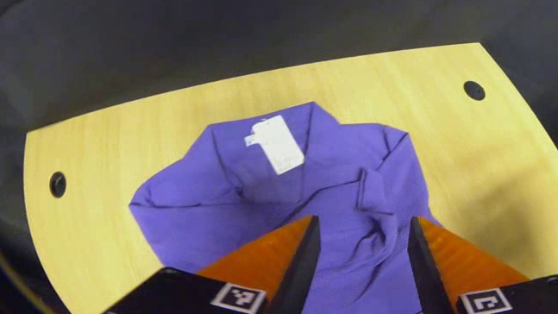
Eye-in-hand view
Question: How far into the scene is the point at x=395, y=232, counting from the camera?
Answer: Around 34.2 cm.

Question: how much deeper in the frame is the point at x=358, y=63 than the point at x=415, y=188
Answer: 12.2 cm farther.

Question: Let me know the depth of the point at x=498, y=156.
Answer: The camera is 40.8 cm from the point at x=498, y=156.

